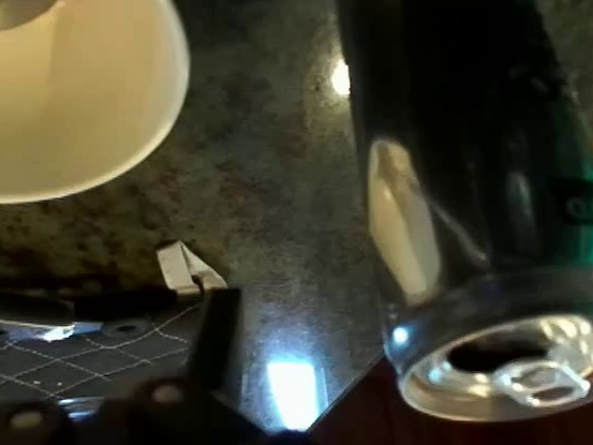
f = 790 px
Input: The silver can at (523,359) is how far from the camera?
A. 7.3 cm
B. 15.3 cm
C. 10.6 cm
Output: B
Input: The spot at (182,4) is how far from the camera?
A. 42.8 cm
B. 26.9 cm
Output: B
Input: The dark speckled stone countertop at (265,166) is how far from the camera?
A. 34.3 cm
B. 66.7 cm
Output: A
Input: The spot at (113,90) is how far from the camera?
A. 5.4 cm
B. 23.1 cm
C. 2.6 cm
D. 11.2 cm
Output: B
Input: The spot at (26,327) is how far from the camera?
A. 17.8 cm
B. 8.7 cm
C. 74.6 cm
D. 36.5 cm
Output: D
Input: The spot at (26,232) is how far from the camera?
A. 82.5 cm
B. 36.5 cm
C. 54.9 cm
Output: B
